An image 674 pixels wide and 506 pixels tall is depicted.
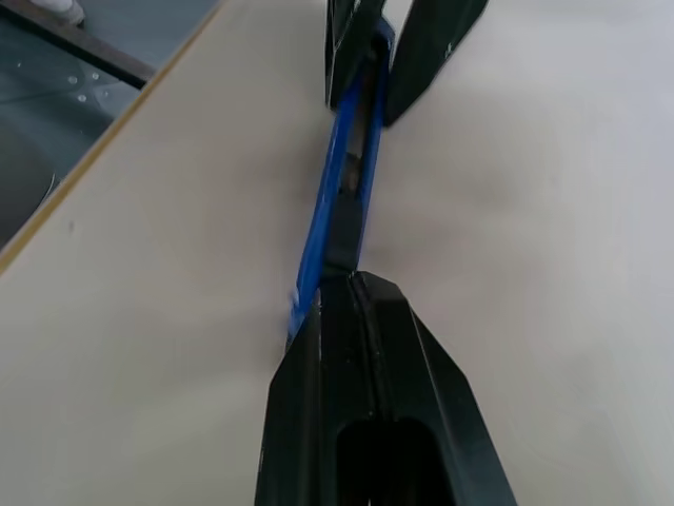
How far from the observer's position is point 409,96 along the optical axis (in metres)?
0.111

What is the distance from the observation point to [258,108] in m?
0.113

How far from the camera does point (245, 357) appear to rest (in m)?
0.094

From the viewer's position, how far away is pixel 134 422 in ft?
0.272

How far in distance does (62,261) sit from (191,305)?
2.8 cm

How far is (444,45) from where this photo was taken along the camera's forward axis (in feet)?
0.344

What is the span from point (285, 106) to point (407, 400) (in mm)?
87

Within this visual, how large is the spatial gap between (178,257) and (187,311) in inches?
0.51

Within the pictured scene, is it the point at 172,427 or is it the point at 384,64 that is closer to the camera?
the point at 172,427

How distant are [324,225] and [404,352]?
4.6 cm

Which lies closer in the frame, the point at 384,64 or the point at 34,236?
the point at 34,236

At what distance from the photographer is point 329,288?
0.085 meters

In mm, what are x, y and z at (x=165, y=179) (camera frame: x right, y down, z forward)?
(-41, -18, 101)

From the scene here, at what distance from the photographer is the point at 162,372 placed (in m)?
0.087

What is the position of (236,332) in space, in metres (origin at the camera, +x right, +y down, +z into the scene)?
(-0.022, 0.018, 0.095)

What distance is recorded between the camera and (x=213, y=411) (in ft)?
0.289

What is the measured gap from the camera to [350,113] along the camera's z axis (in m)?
0.113

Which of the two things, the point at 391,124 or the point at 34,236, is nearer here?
the point at 34,236

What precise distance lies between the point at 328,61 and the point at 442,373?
0.087 m

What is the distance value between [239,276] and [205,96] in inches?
2.01

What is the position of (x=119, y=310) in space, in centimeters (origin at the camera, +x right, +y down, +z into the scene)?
(-4.6, 1.3, 8.9)
